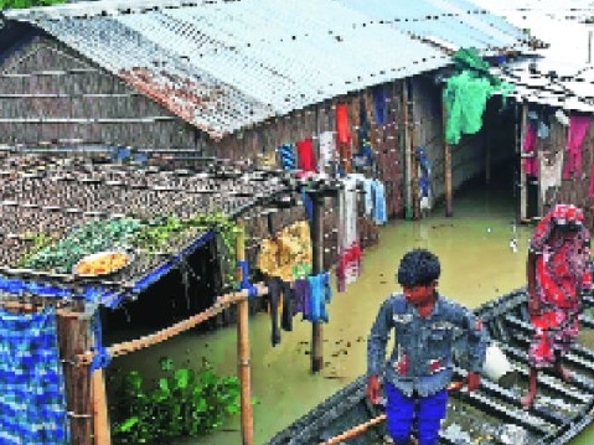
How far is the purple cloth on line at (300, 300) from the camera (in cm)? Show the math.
Opposite edges: (303, 277), (304, 319)
Real size ≈ 35.8 cm
Size in pixels = √((304 − 303)² + (319 − 277)²) = 42 px
Focal length ≈ 920 px
Depth = focal length × real size ÷ size in pixels = 920 × 35.8 ÷ 42 = 784.2 cm
